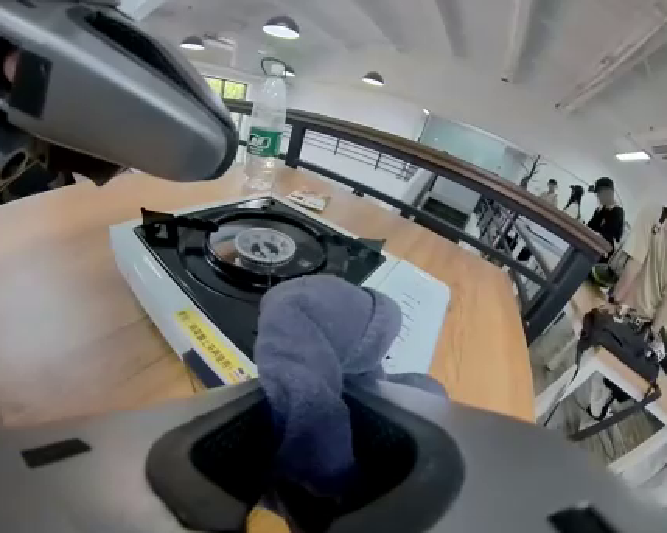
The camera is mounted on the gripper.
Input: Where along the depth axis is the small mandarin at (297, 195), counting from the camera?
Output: Small mandarin not found.
